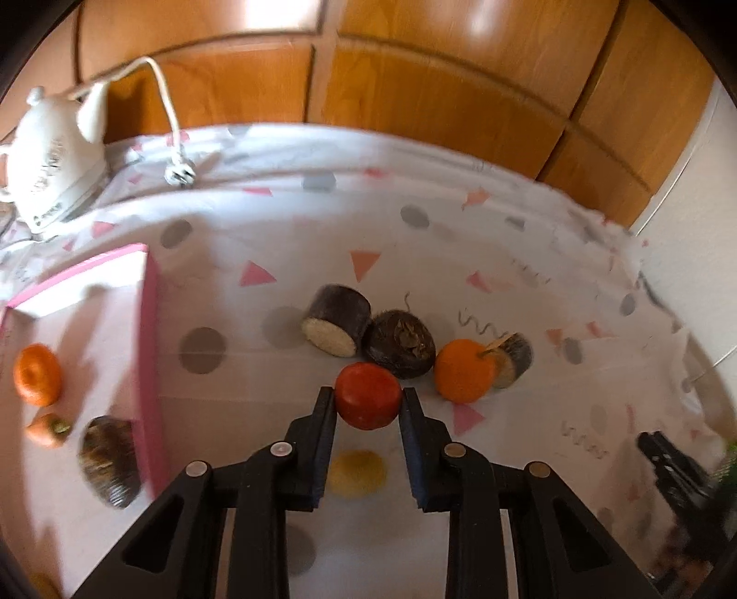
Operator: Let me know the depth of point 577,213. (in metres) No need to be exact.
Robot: 0.39m
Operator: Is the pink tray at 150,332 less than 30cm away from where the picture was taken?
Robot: Yes
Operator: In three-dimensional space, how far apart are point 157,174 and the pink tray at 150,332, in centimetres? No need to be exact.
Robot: 24cm
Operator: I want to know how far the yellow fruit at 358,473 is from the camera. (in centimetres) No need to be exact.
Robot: 12cm
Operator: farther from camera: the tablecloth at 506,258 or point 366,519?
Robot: The tablecloth at 506,258
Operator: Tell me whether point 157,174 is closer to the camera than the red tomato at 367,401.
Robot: No
